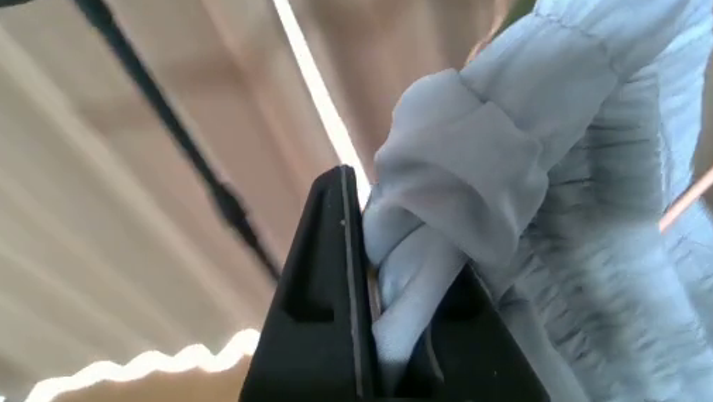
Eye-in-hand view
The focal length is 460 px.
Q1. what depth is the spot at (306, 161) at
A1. Around 0.823 meters

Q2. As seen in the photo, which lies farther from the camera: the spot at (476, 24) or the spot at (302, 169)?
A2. The spot at (302, 169)

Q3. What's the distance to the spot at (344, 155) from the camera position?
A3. Around 0.823 meters

